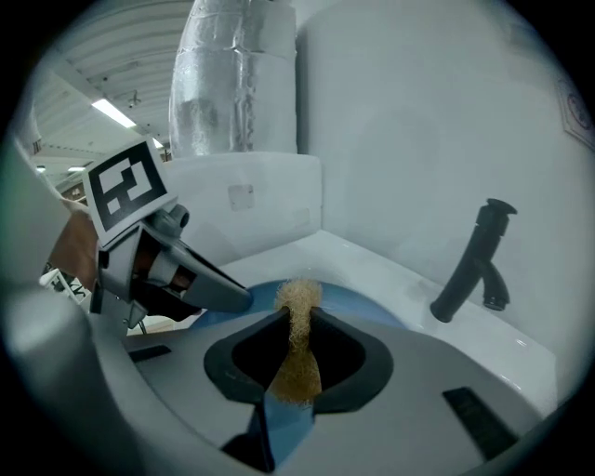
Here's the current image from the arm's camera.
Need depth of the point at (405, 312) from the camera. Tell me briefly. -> Depth: 17.9 centimetres.
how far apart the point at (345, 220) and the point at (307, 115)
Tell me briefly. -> Roughly 37.7 centimetres in a straight line.
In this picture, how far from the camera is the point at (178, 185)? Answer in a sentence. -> I'd say 22.1 centimetres.
